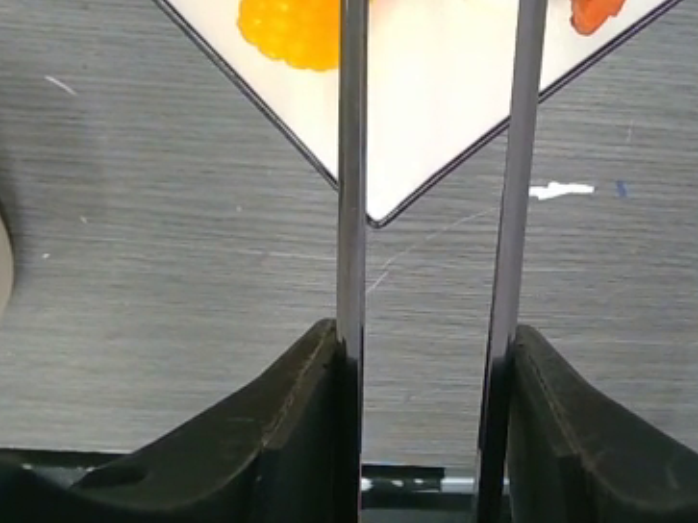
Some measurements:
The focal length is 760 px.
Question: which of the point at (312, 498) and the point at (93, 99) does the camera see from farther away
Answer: The point at (93, 99)

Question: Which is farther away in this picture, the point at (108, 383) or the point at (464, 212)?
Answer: The point at (108, 383)

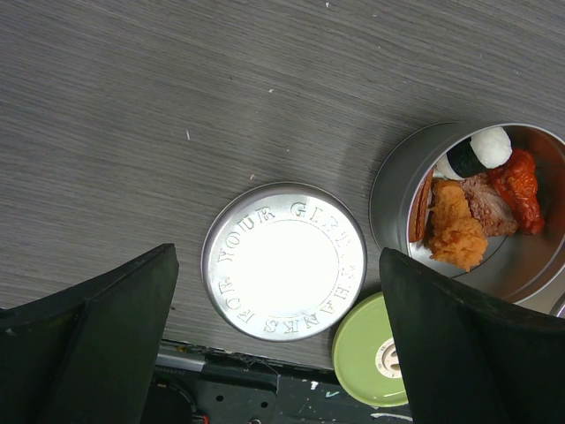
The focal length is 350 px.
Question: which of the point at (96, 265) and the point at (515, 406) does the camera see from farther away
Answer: The point at (96, 265)

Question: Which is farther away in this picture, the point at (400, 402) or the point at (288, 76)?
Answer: The point at (400, 402)

